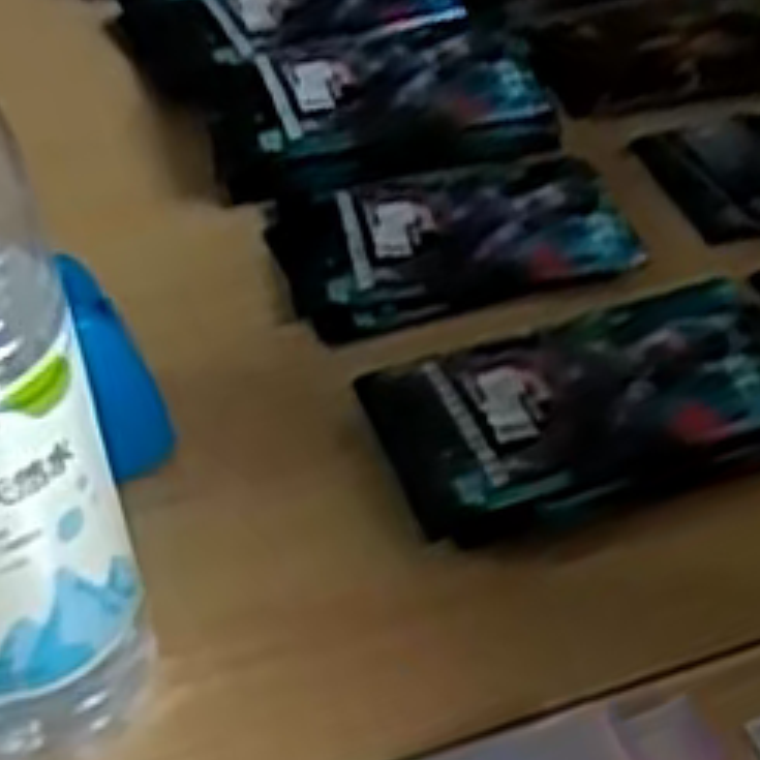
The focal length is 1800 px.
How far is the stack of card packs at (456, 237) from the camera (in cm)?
62.8
